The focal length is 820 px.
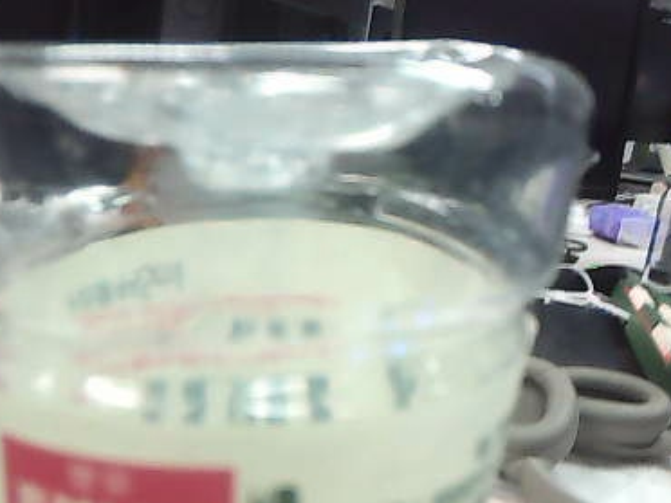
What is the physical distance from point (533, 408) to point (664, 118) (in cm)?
220.4

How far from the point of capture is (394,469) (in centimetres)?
5.7

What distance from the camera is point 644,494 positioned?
0.535 m

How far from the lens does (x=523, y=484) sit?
50.0cm

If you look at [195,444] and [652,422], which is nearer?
[195,444]

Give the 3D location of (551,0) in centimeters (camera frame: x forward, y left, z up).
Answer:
(122.2, -31.4, 36.4)

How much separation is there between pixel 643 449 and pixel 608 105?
93.4 centimetres

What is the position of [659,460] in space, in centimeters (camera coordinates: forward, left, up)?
(59.1, -23.6, -15.3)

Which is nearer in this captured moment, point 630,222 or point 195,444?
point 195,444

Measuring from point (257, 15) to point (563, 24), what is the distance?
49.2 cm

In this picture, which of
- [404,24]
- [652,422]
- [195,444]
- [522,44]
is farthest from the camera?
[522,44]

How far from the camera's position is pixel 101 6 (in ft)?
2.640

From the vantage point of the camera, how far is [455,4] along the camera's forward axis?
1075 millimetres

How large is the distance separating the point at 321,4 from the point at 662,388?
76.2 cm

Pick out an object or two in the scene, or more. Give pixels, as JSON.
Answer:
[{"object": "bottle", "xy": [249, 410]}]

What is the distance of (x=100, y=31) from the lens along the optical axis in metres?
0.811

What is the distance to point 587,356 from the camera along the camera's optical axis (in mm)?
759

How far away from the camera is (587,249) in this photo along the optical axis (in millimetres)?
1486
